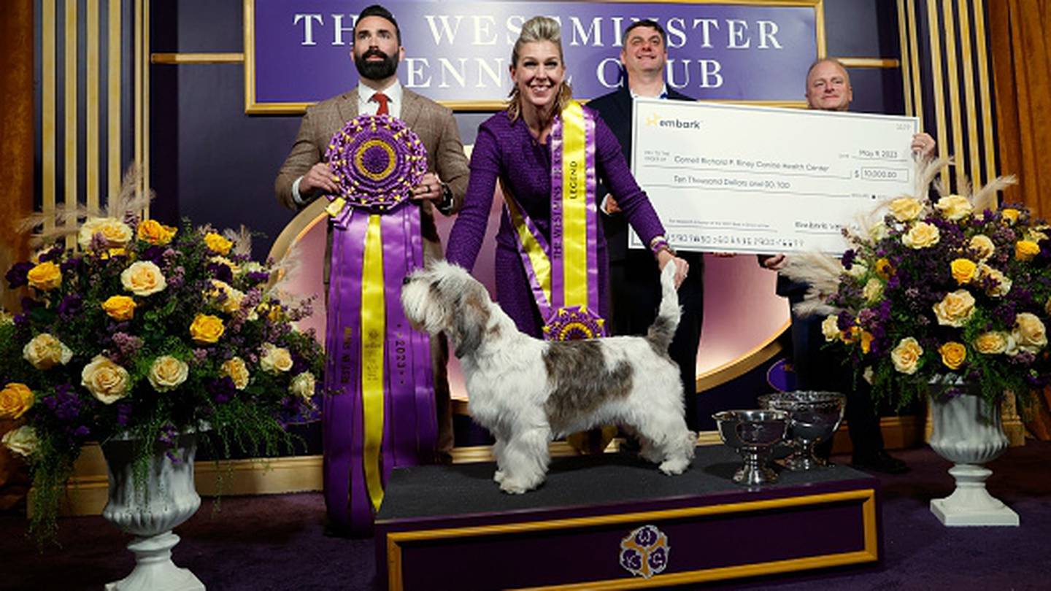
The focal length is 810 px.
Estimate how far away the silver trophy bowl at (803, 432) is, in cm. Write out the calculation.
Opposite edges: (759, 404), (845, 404)
Actual size ≈ 26.5 cm
Size in pixels = 845 - 759 = 86 px
Depth = focal length × actual size / size in pixels = 810 × 26.5 / 86 = 249.6 cm
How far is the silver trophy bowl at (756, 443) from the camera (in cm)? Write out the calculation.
Opposite edges: (751, 409), (751, 487)
Actual size ≈ 21.2 cm
Size in pixels = 487 - 409 = 78 px
Depth = focal length × actual size / size in pixels = 810 × 21.2 / 78 = 220.2 cm
